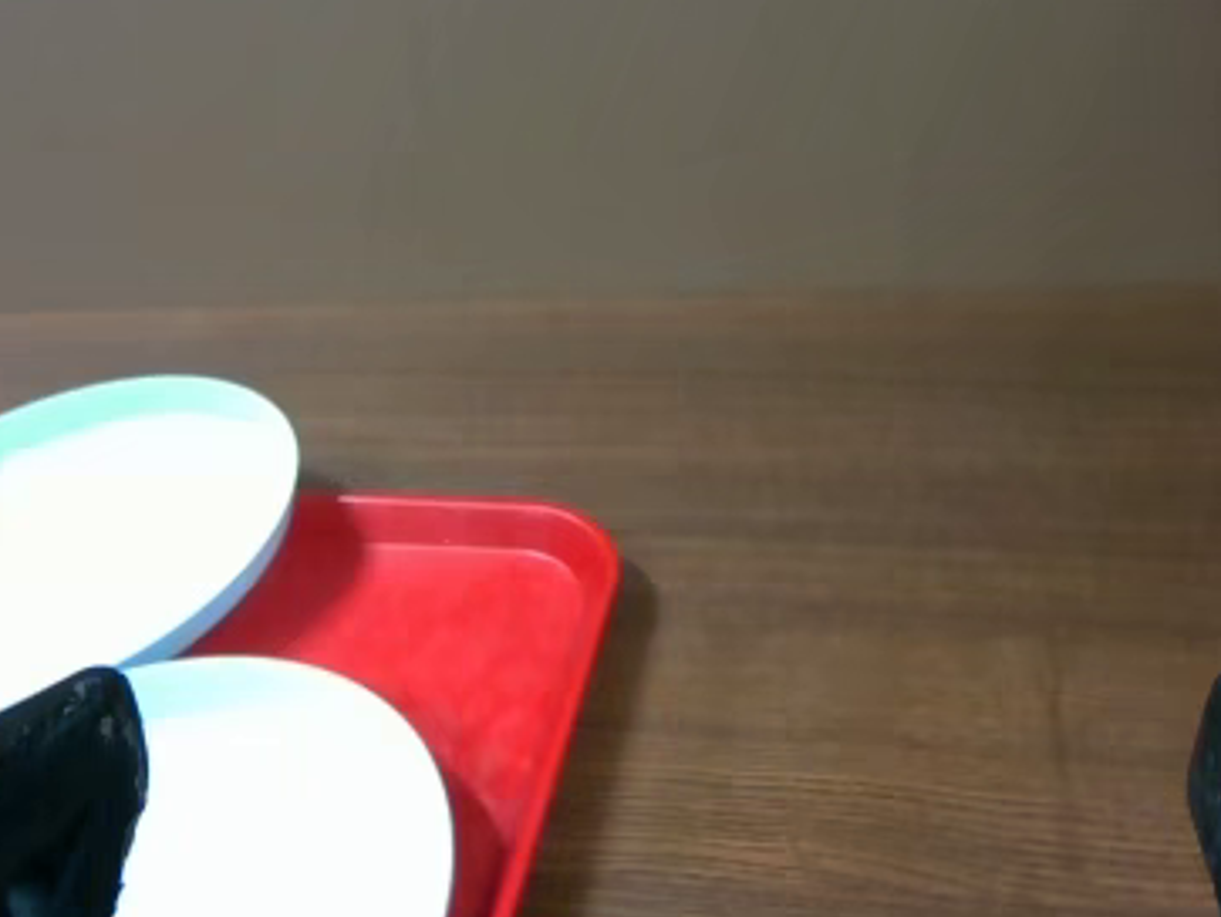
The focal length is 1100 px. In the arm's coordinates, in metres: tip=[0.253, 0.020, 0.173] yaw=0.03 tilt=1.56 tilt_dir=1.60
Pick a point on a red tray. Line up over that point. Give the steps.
Red tray: at (484, 628)
Spot straight below the gripper: below the picture
Error right in the picture ≈ -0.078 m
Error up in the picture ≈ 0.227 m
Picture right, in the arm's axes = (cos(yaw), sin(yaw)) = (cos(0.03), sin(0.03)) = (1.000, 0.030)
Picture up, in the arm's axes = (-sin(yaw), cos(yaw)) = (-0.030, 1.000)
Move = error right × picture right + error up × picture up = -0.078 × (1.000, 0.030) + 0.227 × (-0.030, 1.000) = (-0.085, 0.225) m
Goal = tip + move = (0.253, 0.020) + (-0.085, 0.225) = (0.168, 0.245) m
Length of the move = √((-0.085)² + 0.225²) = 0.241 m
Lined up already (within 0.02 m)? 0.241 ≥ 0.02, so no
